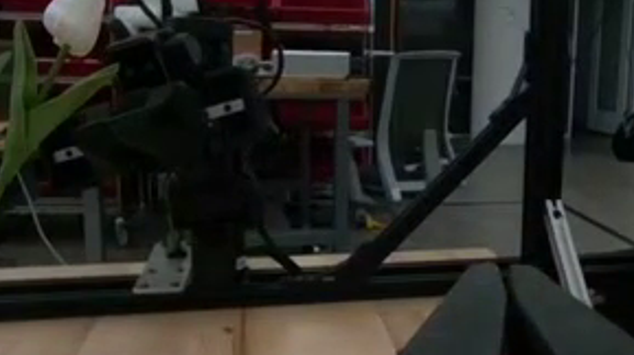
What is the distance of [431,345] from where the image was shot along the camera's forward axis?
0.076m

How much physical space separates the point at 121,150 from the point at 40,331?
0.247 m

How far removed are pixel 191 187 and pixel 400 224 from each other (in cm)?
22.2

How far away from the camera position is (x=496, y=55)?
486.5 centimetres

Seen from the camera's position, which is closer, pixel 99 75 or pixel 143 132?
pixel 99 75

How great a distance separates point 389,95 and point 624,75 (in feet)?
8.084

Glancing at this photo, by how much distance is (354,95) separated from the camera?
2.722 meters

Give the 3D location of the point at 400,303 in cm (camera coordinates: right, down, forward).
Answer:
(9.4, 13.9, 78.1)

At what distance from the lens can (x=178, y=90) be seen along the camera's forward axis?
0.596 meters

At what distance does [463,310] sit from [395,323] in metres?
0.655

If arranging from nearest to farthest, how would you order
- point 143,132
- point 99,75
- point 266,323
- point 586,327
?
point 586,327, point 99,75, point 143,132, point 266,323

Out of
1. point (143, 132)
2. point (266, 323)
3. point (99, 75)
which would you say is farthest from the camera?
point (266, 323)

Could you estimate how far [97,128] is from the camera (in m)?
0.574

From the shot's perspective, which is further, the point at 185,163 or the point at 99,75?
the point at 185,163

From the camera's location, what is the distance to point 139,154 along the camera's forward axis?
2.015 ft

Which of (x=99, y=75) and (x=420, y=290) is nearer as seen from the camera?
(x=99, y=75)

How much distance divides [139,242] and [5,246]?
1.926 ft

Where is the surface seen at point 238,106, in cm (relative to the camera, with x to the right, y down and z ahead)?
(-6.1, -5.8, 60.3)

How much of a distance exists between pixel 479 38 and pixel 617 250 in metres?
4.277

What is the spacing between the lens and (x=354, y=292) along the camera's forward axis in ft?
2.605

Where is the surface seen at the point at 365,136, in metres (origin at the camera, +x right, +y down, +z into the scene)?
(0.216, -0.174, 3.068)

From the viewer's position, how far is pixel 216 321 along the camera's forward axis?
751 mm

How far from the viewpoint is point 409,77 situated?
296.2 centimetres
